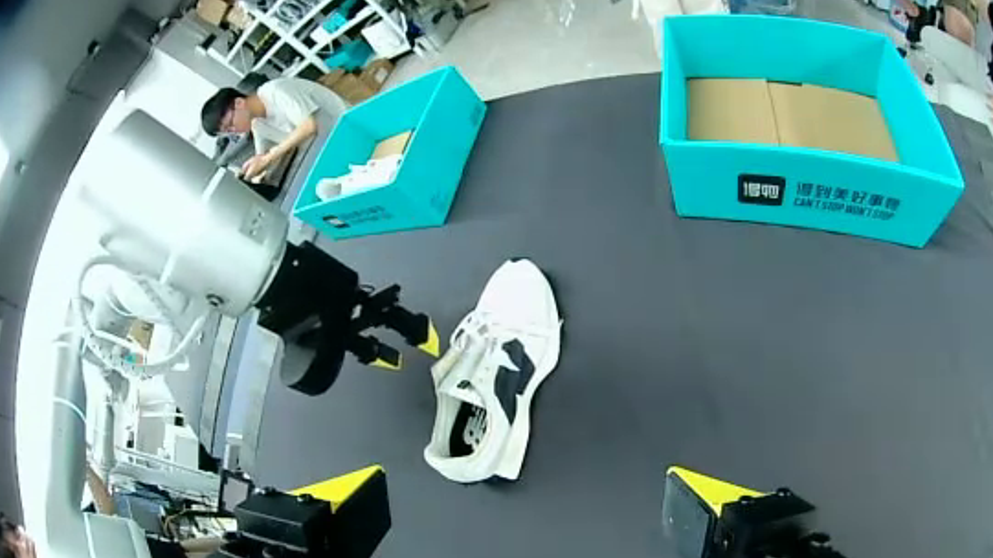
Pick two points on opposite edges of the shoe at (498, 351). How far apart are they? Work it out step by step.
Physical size ≈ 28.2 cm
Edges: (456, 479), (529, 261)
Size in pixels = √((529 − 456)² + (479 − 261)²) = 230 px
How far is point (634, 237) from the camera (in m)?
0.487
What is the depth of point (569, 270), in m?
0.517
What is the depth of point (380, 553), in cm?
52.5
